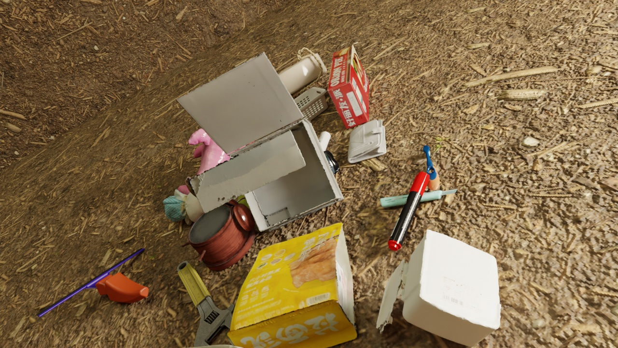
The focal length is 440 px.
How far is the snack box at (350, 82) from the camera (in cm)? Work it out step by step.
Edge pixels: (334, 52), (366, 122)
Physical size parallel to the image plane: about 19.1 cm
Size in pixels = sqrt((366 - 334)^2 + (122 - 52)^2) = 77 px
Depth = focal length * physical size / size in pixels = 440 * 19.1 / 77 = 109.1 cm
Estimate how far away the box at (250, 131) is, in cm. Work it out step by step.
Edge pixels: (263, 52), (262, 231)
Physical size parallel to the image plane: about 31.3 cm
Size in pixels = sqrt((263 - 262)^2 + (231 - 52)^2) = 179 px
Depth = focal length * physical size / size in pixels = 440 * 31.3 / 179 = 76.9 cm
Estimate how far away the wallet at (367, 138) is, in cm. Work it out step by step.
Edge pixels: (367, 122), (367, 159)
Physical size parallel to the image plane: about 7.9 cm
Size in pixels = 159 - 122 = 37 px
Depth = focal length * physical size / size in pixels = 440 * 7.9 / 37 = 93.9 cm
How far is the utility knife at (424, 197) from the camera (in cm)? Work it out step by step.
Edge pixels: (380, 203), (456, 192)
Physical size parallel to the image plane: about 12.6 cm
Size in pixels = sqrt((456 - 380)^2 + (203 - 192)^2) = 77 px
Depth = focal length * physical size / size in pixels = 440 * 12.6 / 77 = 72.0 cm
